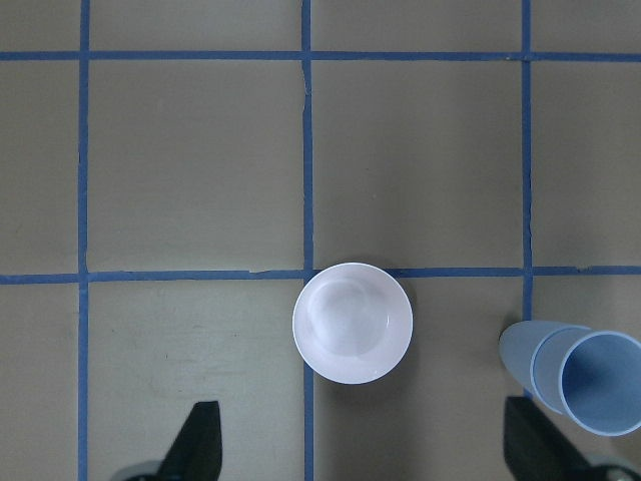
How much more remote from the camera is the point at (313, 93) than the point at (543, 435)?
Around 0.382 meters
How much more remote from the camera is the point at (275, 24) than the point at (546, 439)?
Around 0.380 meters
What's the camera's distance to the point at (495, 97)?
Around 0.504 meters
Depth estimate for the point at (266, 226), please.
Around 0.500 meters
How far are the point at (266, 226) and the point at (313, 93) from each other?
Around 0.151 meters
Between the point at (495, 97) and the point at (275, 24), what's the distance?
Around 0.247 meters
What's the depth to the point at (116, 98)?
Around 0.493 meters
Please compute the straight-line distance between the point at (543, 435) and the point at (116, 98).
Around 0.507 meters
